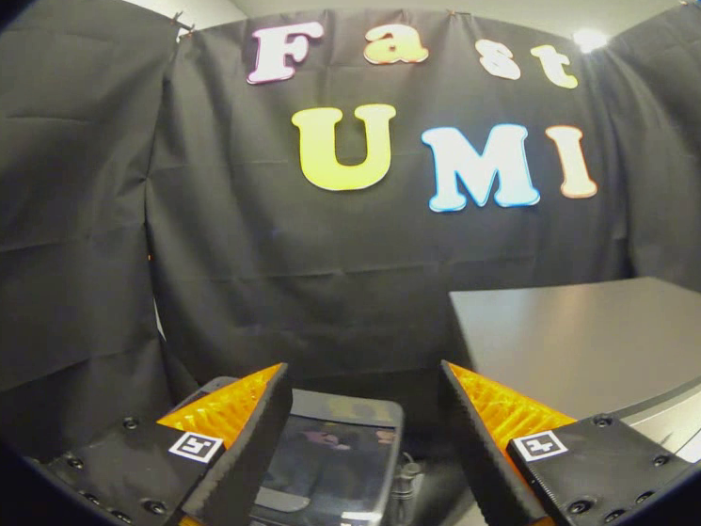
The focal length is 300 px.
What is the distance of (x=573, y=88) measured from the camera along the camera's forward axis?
716mm

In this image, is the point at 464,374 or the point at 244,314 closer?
the point at 464,374

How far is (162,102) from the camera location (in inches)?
28.06

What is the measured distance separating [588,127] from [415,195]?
75.9 cm

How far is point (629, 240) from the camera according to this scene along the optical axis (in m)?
0.729

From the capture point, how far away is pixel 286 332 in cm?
90.7

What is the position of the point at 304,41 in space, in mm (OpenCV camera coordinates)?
(-183, -876, 770)

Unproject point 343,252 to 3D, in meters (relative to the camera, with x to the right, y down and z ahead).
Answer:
(-0.020, -0.035, 0.904)

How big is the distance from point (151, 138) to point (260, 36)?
579 millimetres

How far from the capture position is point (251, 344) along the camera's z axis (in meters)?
0.892

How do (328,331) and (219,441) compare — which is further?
(328,331)

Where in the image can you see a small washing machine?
(326, 483)

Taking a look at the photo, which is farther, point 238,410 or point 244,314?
point 244,314

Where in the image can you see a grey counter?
[608, 342]

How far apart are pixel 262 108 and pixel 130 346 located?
92.6 cm

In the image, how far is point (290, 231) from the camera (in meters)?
0.883

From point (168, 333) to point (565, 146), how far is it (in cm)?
150.3

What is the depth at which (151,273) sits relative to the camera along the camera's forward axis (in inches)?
31.03

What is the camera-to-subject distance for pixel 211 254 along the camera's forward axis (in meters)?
0.844
